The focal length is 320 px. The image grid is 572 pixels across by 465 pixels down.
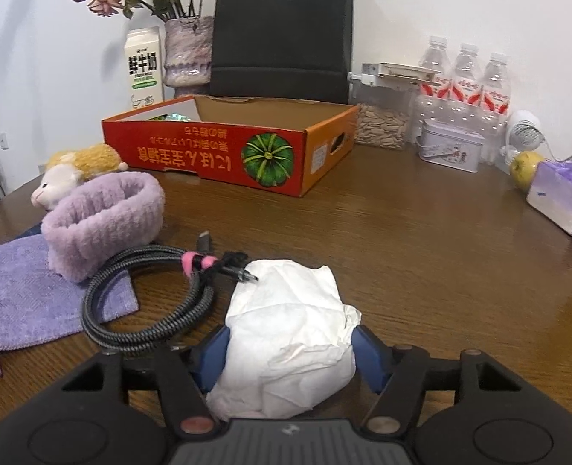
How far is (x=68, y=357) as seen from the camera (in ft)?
0.470

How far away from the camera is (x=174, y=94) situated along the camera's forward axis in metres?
0.614

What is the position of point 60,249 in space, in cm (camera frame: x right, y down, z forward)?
(-13.3, 0.7, 15.3)

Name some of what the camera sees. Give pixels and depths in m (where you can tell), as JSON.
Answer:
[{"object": "pear", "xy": [524, 164], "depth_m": 0.382}, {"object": "crumpled white tissue wad", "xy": [291, 334], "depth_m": 0.131}, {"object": "purple tissue pack", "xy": [564, 200]}, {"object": "tin", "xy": [451, 143], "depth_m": 0.446}, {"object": "coiled braided cable", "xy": [150, 295]}]

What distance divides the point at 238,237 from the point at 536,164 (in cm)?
44.9

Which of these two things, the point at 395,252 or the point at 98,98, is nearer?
the point at 395,252

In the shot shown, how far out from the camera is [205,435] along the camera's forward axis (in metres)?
0.050

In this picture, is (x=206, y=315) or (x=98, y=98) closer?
(x=206, y=315)

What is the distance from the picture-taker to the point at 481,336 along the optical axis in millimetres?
167

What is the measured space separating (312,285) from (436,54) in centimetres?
54.6

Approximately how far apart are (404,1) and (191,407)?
674mm

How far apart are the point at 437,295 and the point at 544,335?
9.3 centimetres

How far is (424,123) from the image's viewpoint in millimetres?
473

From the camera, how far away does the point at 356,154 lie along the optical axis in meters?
0.471

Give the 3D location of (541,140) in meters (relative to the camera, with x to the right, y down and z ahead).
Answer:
(0.469, -0.183, 0.428)

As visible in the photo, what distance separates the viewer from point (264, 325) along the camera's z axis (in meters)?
0.136

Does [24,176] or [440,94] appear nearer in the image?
[440,94]

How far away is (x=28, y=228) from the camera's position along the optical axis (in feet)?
0.890
